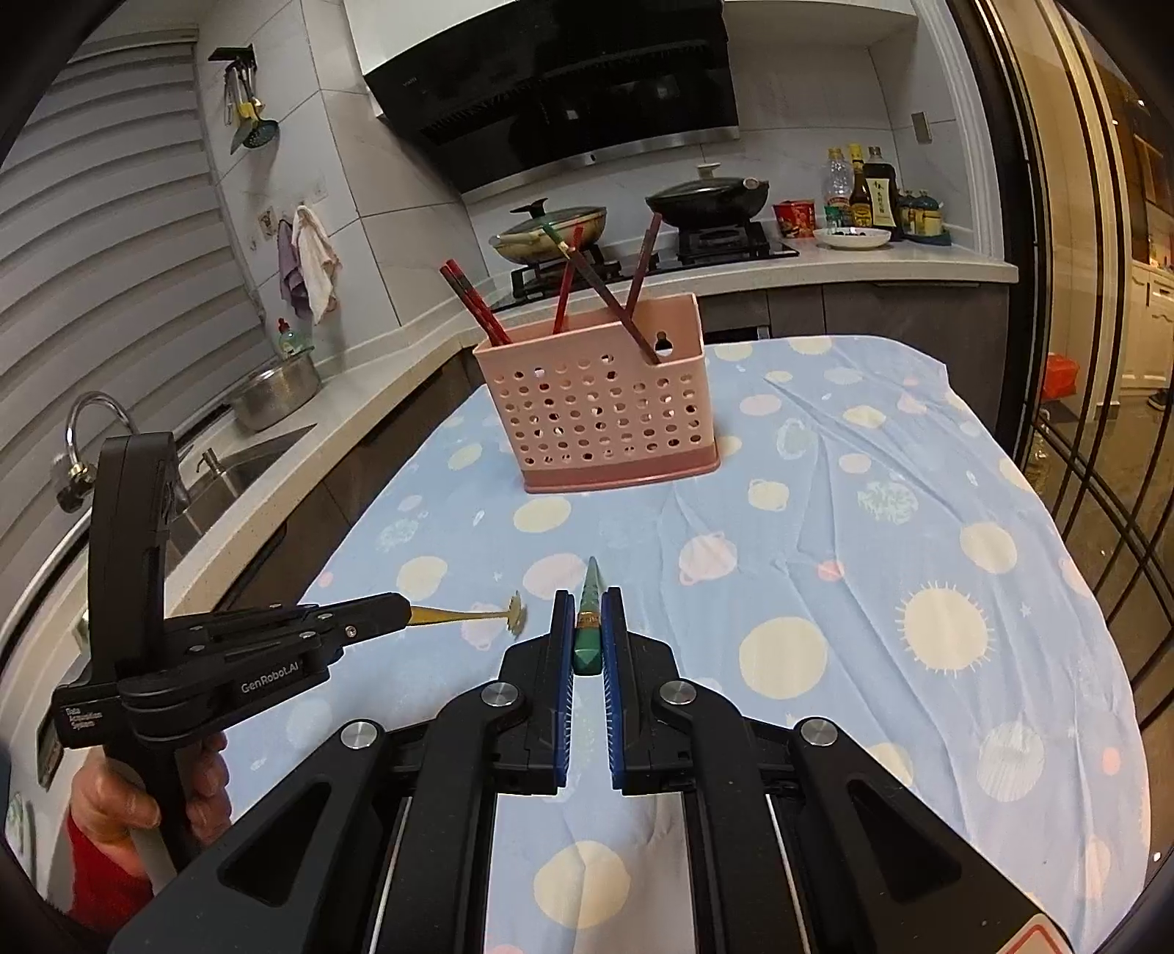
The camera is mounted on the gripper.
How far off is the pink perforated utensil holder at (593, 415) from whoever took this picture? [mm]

about 372 mm

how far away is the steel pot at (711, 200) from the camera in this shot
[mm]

about 859 mm

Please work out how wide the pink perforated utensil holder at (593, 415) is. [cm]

about 17.8 cm

